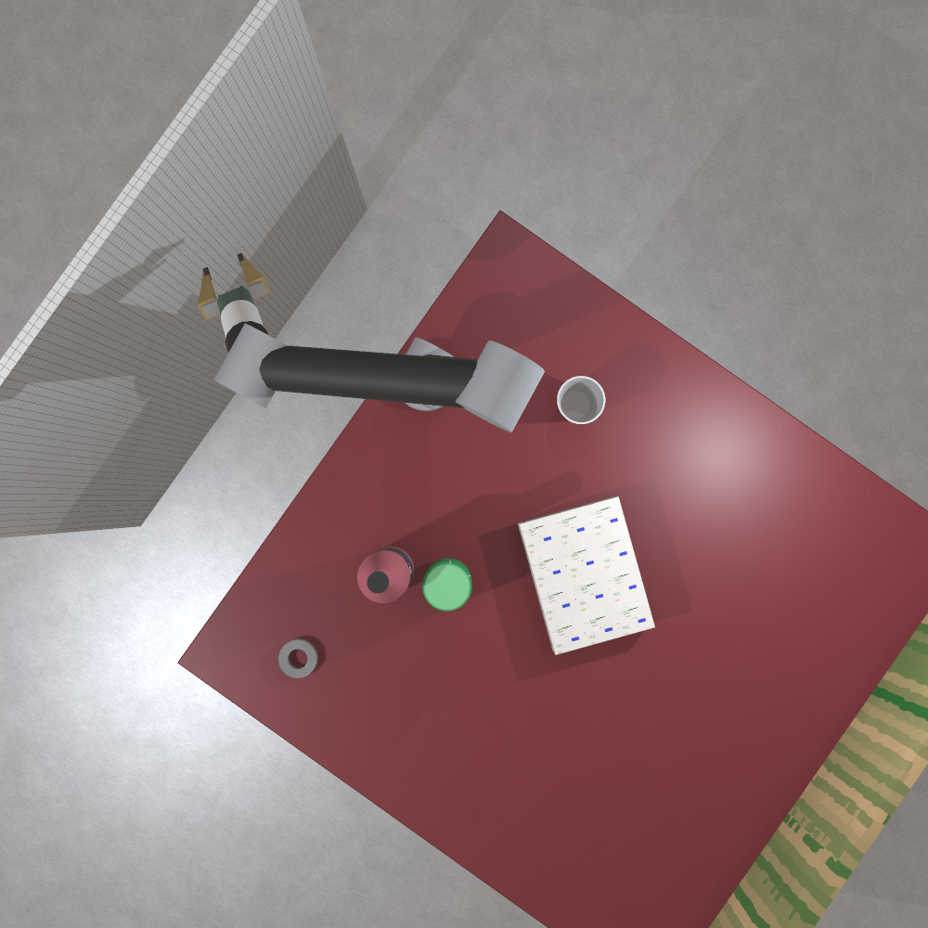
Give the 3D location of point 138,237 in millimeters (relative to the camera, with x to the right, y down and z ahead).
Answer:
(-456, -318, 1738)

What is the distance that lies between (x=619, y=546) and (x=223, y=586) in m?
1.282

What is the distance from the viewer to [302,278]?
110.23 inches

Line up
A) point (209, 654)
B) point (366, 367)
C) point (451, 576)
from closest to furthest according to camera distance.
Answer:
point (366, 367) → point (451, 576) → point (209, 654)

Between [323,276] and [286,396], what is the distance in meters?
0.299

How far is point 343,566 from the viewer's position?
2000mm

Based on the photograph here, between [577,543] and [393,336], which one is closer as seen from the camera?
[577,543]

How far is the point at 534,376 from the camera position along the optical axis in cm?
147.9

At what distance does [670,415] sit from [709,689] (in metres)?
0.447

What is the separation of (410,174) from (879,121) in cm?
112.2

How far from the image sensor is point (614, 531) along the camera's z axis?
6.357ft

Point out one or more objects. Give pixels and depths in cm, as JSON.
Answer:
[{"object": "bottle", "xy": [385, 574], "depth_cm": 170.1}, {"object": "cup", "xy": [581, 400], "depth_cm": 200.4}]

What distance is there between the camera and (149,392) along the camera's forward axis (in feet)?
7.470

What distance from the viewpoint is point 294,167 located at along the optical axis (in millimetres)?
2196

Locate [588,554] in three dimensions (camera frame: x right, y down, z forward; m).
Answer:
(0.195, 0.141, 1.937)

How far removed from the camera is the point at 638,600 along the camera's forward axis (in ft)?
6.347

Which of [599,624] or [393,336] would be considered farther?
[393,336]

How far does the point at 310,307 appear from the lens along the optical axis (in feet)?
9.635
